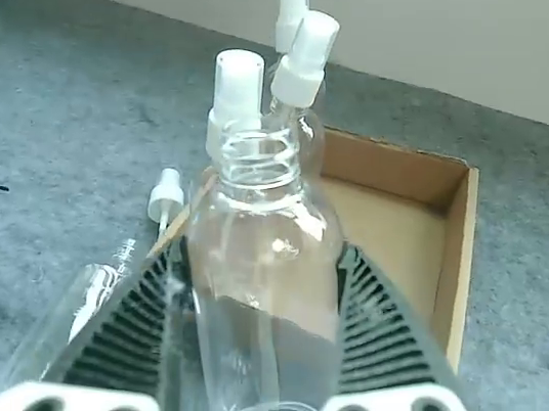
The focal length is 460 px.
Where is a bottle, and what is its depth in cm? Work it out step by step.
Position in the image: (264, 237)
Opposite edges: (190, 263), (336, 261)
Size in the image = sqrt((336 - 190)^2 + (263 - 261)^2) = 146 px
Physical size ≈ 3.7 cm
Depth = focal length * physical size / size in the image = 460 * 3.7 / 146 = 11.7 cm
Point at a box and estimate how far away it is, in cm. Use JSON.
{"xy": [404, 201], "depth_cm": 33.1}
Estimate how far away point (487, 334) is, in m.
0.25
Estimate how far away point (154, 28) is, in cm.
54.2
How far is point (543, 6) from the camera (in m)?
0.38
